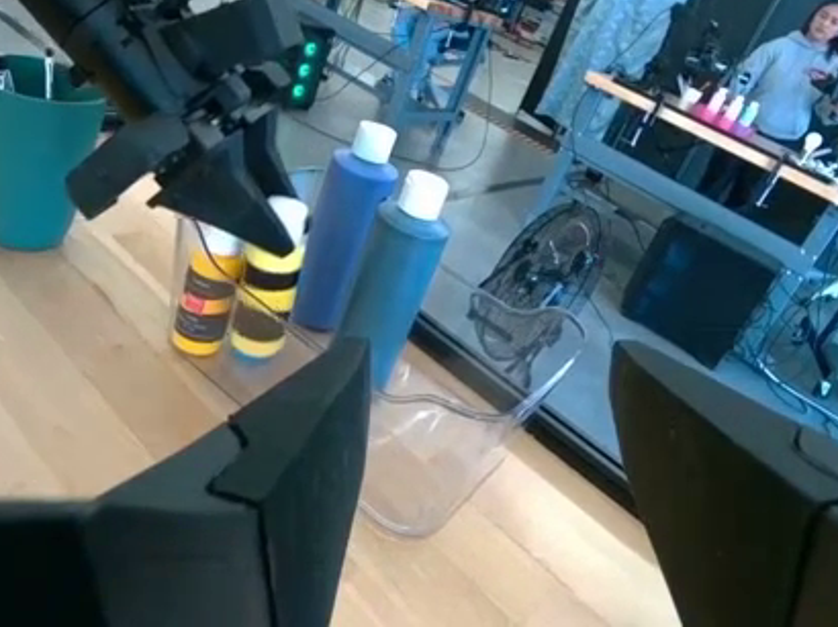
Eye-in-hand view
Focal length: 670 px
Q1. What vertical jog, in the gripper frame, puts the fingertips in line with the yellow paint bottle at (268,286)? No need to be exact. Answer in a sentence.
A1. It's 10cm down.

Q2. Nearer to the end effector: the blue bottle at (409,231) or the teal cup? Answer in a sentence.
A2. That's the blue bottle.

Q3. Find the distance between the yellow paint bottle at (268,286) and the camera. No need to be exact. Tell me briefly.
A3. Looks like 40cm.

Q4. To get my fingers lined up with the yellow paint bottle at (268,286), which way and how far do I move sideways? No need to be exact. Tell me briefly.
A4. 11cm to the left, approximately.

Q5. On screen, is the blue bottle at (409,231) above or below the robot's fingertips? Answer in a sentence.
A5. The blue bottle at (409,231) appears above the robot's fingertips in the 2D image.

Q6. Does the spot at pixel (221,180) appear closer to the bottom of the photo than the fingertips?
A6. No.

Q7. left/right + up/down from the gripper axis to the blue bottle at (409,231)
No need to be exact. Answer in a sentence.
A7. It's 3cm to the left and 7cm down in the gripper's frame.

